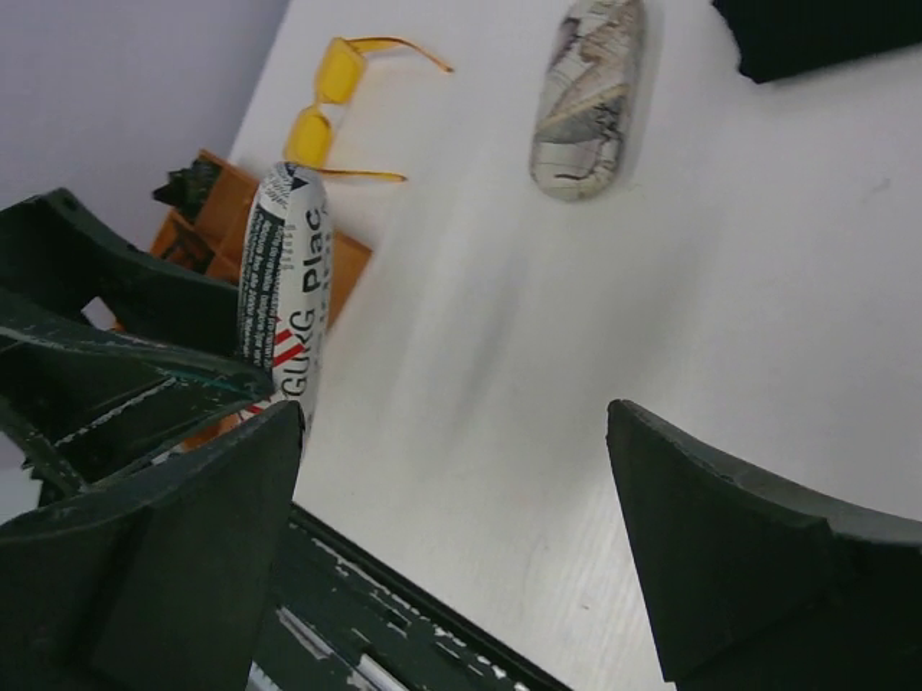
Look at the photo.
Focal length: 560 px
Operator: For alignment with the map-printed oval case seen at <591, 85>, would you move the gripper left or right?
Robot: From what I can see, right.
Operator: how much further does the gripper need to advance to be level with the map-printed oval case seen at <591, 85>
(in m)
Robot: That'd be 0.29 m.
